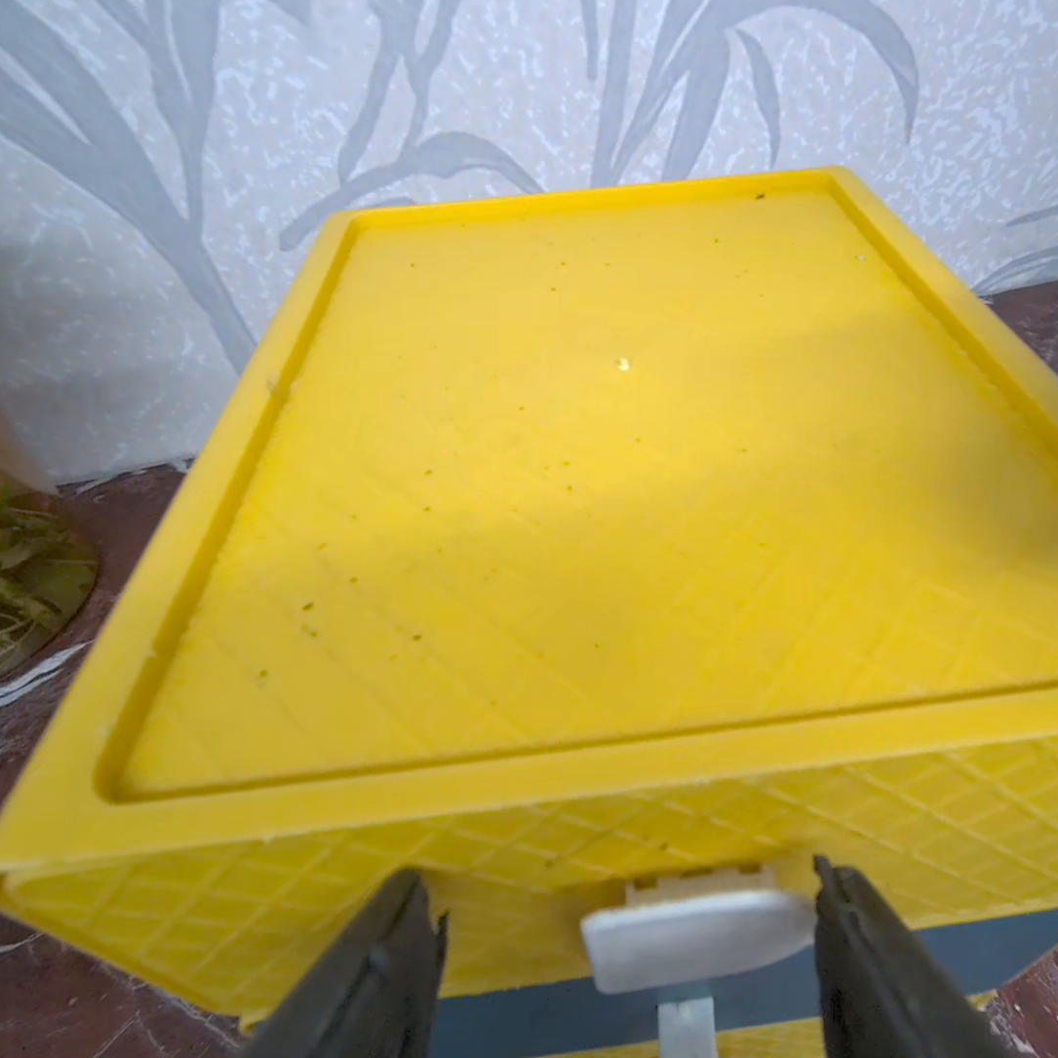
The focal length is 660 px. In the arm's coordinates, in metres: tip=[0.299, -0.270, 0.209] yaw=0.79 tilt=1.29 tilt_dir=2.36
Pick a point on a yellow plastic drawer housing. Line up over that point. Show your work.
Yellow plastic drawer housing: at (654, 557)
Going straight down, the gripper lands at: (621, 903)
Error right in the image ≈ 0.006 m
Error up in the image ≈ 0.047 m
Image right, in the arm's axes = (cos(yaw), sin(yaw)) = (cos(0.79), sin(0.79)) = (0.704, 0.710)
Image up, in the arm's axes = (-sin(yaw), cos(yaw)) = (-0.710, 0.704)
Move = error right × image right + error up × image up = 0.006 × (0.704, 0.710) + 0.047 × (-0.710, 0.704) = (-0.029, 0.037) m
New position = tip + move = (0.299, -0.270) + (-0.029, 0.037) = (0.270, -0.233) m
Distance to move = √((-0.029)² + 0.037²) = 0.047 m
Already lined up (within 0.02 m)? 0.047 ≥ 0.02, so no
